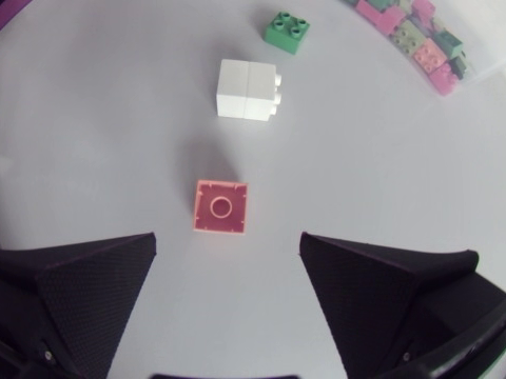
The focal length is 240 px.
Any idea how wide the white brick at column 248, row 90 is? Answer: 4.0 cm
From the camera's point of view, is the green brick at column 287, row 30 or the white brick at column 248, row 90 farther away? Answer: The green brick
